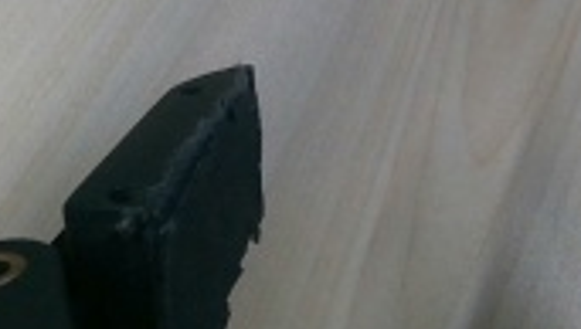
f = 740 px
Operator: From this vantage point, how far off is the surface at (42, 69)?
a. 0.167 meters
b. 0.044 meters
c. 0.086 meters
Robot: a. 0.167 meters
Operator: Distance of the surface at (450, 133) from camera < 0.08 meters?
a. No
b. Yes
Robot: a. No
Operator: From the camera, how far is the surface at (562, 15)?
a. 0.162 meters
b. 0.075 meters
c. 0.035 meters
Robot: a. 0.162 meters
Operator: Give the depth of the surface at (18, 279) relative to the camera.
a. 0.072 meters
b. 0.129 meters
c. 0.040 meters
Robot: a. 0.072 meters
Operator: For this image, determine the depth of the surface at (473, 66).
a. 0.048 meters
b. 0.026 meters
c. 0.087 meters
d. 0.159 meters
Robot: d. 0.159 meters
Operator: What is the distance between the camera and the surface at (256, 59)?
a. 0.164 meters
b. 0.286 meters
Robot: a. 0.164 meters
